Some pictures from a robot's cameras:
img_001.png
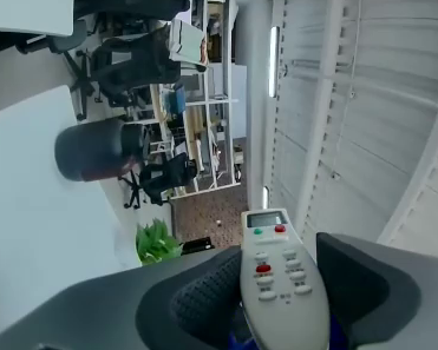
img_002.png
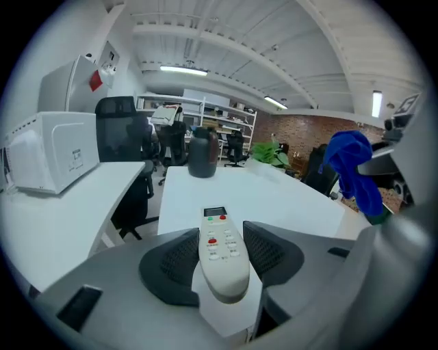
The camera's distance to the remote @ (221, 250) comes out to 0.08m.
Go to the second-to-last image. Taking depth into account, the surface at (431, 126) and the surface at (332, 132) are 1.35m apart.
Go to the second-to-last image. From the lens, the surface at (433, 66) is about 0.58m away.
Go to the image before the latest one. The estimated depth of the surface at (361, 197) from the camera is 1.81m.
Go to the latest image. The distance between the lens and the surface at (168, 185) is 0.35m.
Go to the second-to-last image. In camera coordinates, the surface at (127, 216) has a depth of 2.57m.
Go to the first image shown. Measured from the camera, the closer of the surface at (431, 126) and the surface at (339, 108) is the surface at (431, 126).
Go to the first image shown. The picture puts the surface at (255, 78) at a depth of 3.46m.
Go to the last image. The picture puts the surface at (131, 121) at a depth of 0.63m.
